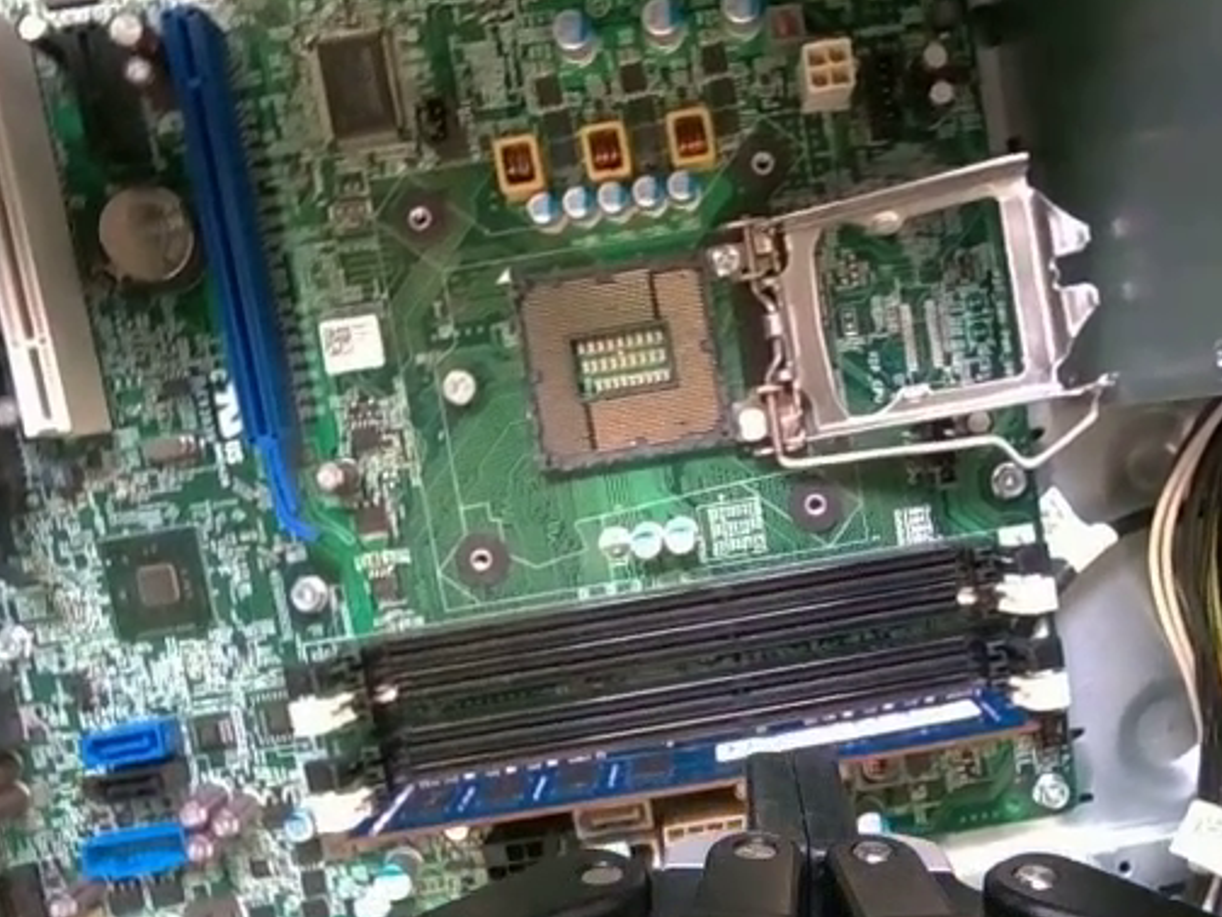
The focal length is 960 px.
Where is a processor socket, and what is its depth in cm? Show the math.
Position in the image: (626, 365)
Opposite edges: (607, 272), (638, 457)
Span in the image = √((638 - 607)² + (457 - 272)²) = 188 px
True span ≈ 4.0 cm
Depth = focal length · true span / span in the image = 960 · 4.0 / 188 = 20.4 cm
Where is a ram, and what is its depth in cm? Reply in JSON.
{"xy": [697, 770], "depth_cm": 19.4}
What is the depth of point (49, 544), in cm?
20.9
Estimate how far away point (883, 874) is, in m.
0.11
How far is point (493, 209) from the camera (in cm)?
20.6
